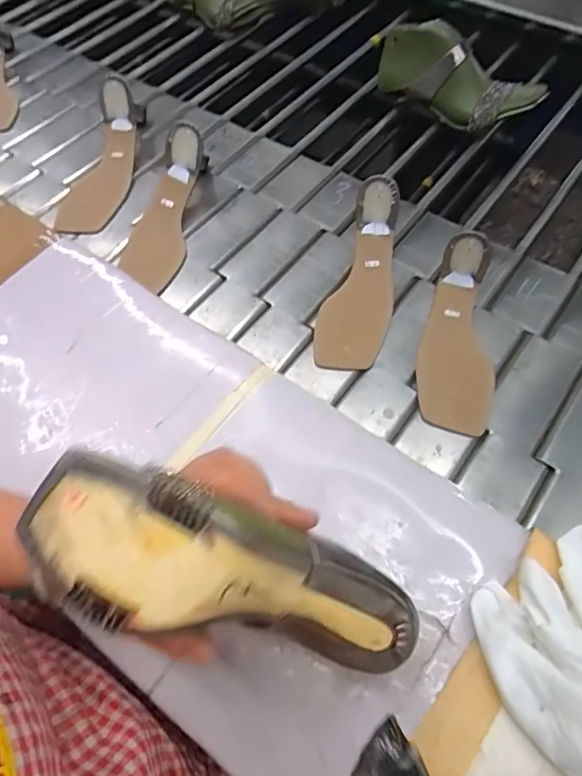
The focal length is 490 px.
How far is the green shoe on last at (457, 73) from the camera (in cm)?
65.5
